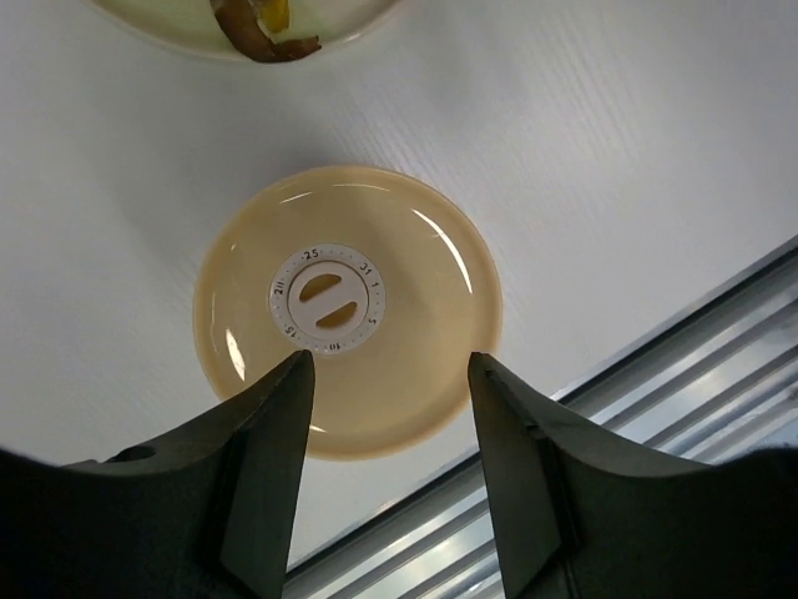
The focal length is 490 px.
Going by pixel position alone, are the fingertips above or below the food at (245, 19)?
Below
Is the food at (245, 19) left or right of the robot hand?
Left
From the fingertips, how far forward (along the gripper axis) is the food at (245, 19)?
About 132 mm
